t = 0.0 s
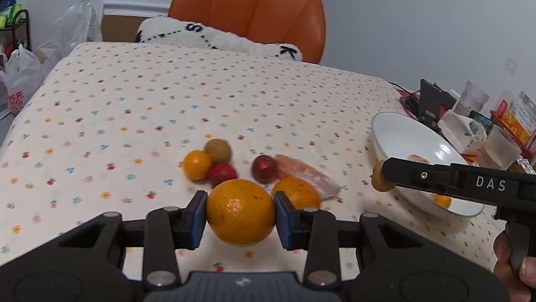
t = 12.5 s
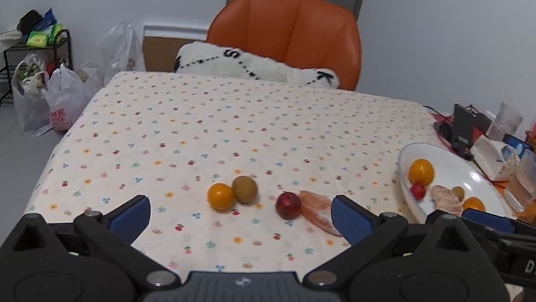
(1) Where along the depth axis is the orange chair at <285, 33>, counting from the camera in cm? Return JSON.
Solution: {"result_cm": 82.3}
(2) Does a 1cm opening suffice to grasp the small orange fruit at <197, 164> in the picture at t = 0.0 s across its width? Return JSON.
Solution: {"result": false}
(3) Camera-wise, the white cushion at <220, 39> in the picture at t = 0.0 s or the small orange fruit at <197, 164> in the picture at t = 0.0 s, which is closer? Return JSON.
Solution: {"result": "small orange fruit"}
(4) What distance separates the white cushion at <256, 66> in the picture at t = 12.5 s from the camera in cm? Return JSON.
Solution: {"result_cm": 75.8}
